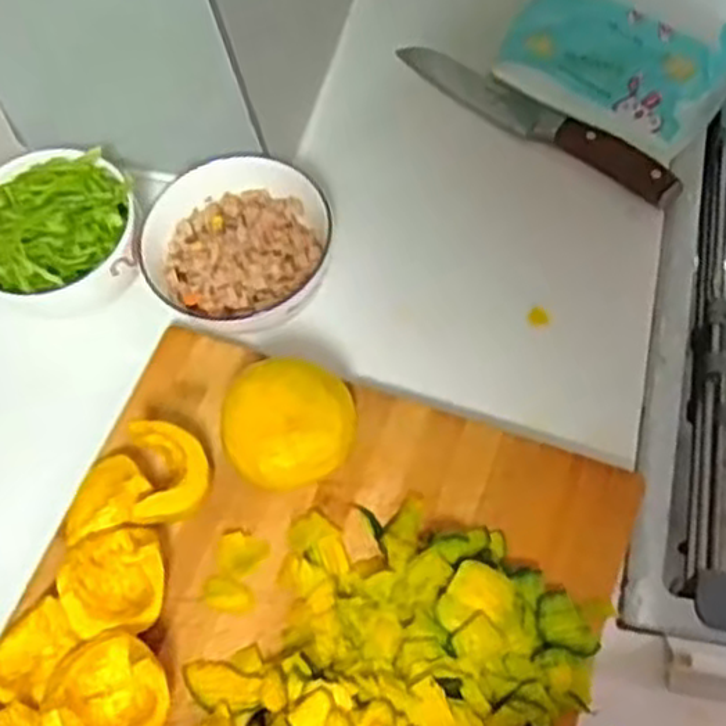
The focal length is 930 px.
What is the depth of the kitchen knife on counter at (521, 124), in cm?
64.6
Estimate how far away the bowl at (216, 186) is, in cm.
58.7
